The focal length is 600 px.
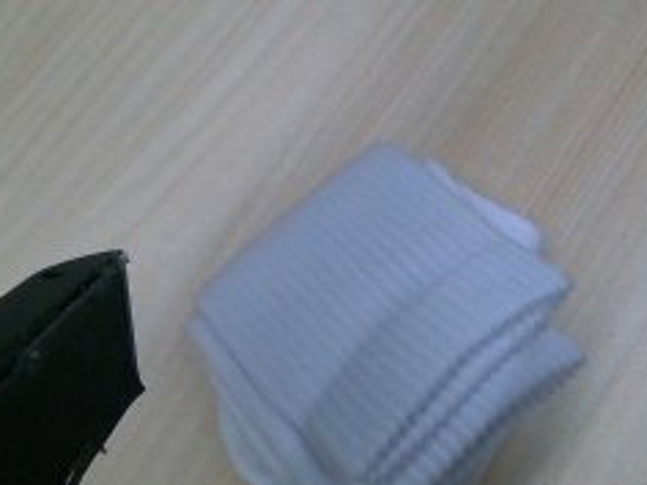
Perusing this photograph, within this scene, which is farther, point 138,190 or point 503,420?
point 138,190

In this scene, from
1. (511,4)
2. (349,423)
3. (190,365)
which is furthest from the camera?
(511,4)

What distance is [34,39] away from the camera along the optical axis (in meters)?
0.22

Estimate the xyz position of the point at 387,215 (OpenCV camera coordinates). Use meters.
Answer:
(0.018, -0.007, 0.160)

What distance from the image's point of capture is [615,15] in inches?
7.78

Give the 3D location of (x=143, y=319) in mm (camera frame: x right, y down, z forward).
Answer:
(-55, 24, 187)

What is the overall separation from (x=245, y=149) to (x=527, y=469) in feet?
0.43

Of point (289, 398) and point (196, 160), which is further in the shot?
point (196, 160)

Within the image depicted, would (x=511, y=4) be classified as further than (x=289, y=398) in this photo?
Yes

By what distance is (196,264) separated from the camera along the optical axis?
0.19 meters

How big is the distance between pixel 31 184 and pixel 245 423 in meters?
0.11

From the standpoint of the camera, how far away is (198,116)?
0.20 meters

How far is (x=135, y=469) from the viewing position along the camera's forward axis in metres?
0.17

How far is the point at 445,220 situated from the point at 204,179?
8.4 centimetres

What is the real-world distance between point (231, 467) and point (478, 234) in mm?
96

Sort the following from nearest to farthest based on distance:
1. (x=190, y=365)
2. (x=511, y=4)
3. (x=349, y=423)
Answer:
(x=349, y=423) → (x=190, y=365) → (x=511, y=4)

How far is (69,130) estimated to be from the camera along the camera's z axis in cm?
20.9

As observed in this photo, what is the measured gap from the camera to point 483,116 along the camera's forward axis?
193mm

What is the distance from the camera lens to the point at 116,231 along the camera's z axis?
197 millimetres

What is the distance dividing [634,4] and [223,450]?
19.9 cm

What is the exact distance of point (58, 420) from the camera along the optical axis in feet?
0.24

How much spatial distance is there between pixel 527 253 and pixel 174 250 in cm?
10.8

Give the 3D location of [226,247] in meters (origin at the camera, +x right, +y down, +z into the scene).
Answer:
(-0.030, 0.002, 0.191)
